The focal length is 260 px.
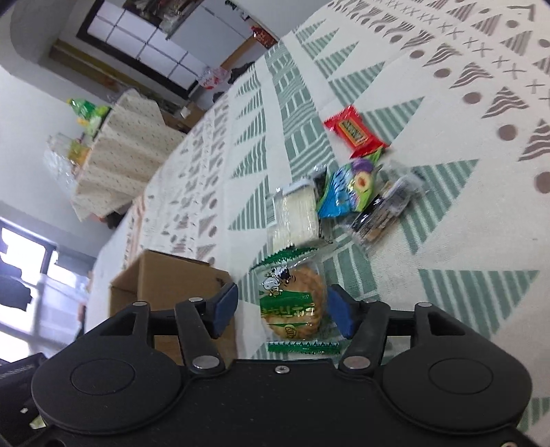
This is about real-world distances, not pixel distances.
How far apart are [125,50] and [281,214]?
338.1 centimetres

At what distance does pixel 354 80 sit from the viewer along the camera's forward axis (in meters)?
0.241

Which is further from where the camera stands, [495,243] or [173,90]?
[173,90]

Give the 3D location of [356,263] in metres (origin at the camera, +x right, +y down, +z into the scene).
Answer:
(0.051, 0.025, 0.168)

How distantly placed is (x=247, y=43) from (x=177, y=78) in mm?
1147

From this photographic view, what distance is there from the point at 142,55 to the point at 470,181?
3.410 m

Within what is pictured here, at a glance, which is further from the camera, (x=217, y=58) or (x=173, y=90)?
(x=173, y=90)

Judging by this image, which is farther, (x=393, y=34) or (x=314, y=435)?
(x=393, y=34)

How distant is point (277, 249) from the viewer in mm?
199

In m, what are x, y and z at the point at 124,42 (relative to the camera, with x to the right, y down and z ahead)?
(-1.852, -2.165, 2.003)

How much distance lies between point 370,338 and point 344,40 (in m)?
0.368

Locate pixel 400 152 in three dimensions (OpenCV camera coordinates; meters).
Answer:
(0.089, -0.056, 0.174)

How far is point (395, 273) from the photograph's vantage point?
0.147 metres

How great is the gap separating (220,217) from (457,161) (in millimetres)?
270

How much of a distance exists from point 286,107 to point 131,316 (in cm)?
31.3

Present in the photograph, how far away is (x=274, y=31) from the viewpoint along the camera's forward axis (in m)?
1.151

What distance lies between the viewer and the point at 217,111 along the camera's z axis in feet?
1.688

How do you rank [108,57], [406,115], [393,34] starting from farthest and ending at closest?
[108,57], [393,34], [406,115]

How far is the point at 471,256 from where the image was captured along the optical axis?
0.381ft

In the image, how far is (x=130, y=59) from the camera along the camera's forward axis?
7.213 ft

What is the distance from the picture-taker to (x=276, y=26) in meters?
1.115

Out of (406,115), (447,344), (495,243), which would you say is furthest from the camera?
(406,115)

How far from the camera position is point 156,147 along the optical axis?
84.5 centimetres
